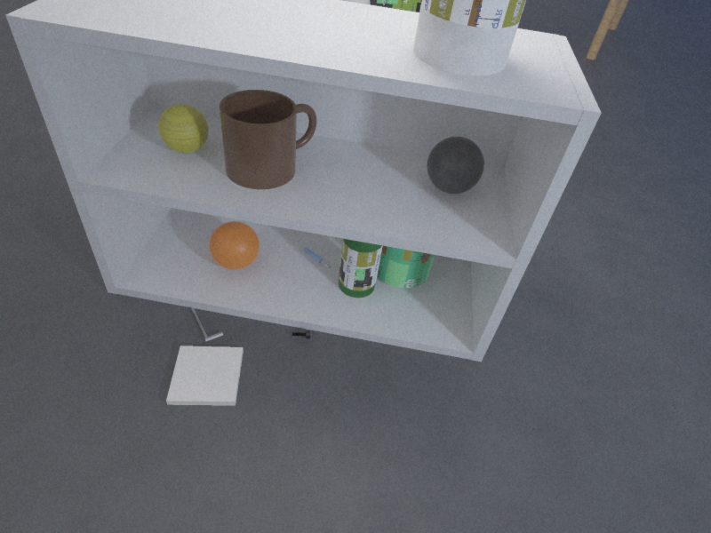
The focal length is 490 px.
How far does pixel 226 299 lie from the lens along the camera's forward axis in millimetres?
661

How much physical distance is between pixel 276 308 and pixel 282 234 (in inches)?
5.98

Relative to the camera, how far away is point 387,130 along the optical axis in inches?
25.26

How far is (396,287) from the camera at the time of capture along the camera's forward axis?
2.329ft

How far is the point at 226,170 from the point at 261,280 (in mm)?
180

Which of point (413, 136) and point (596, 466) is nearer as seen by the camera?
point (596, 466)

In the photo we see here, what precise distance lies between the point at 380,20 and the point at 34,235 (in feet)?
1.934

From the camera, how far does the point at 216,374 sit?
0.583m

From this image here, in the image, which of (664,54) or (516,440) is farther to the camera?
(664,54)

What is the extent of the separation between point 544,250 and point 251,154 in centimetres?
53.2

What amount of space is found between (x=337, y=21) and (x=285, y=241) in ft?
1.136

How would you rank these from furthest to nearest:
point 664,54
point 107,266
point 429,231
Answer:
point 664,54 > point 107,266 > point 429,231

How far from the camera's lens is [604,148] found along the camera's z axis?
1109mm

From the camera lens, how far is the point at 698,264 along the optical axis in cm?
84.2

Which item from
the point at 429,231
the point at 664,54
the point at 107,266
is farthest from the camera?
the point at 664,54

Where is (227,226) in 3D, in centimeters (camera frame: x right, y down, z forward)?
(-17.5, -5.4, 67.1)

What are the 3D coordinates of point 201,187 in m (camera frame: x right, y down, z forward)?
(-0.175, -0.089, 0.554)

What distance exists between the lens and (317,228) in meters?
0.533

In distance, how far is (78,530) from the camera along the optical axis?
0.459m

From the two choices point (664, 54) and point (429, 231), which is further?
point (664, 54)

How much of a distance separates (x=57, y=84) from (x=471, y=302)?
0.560 metres

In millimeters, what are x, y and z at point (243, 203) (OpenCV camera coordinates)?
(-123, -69, 541)

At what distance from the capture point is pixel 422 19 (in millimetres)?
430
